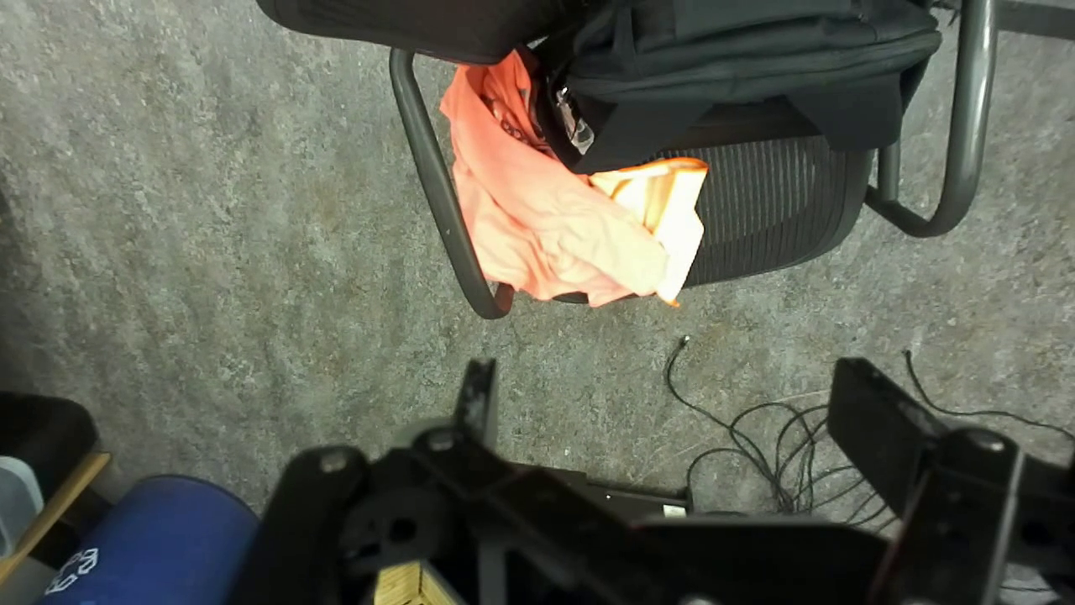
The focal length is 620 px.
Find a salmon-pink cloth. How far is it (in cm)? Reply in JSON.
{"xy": [561, 242], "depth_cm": 86.7}
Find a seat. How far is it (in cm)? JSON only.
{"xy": [785, 192], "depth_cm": 89.2}
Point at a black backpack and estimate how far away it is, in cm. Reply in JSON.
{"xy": [684, 74], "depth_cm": 43.6}
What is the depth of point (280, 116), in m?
1.365
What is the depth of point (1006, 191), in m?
1.360
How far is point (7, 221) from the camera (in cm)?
155.9
